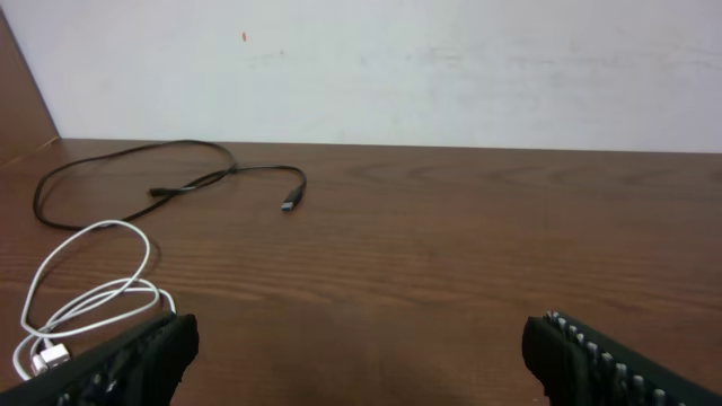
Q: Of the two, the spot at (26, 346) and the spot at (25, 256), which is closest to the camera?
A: spot at (26, 346)
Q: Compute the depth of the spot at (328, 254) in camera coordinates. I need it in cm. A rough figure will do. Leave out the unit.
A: 38
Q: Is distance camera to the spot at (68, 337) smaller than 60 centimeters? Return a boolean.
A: true
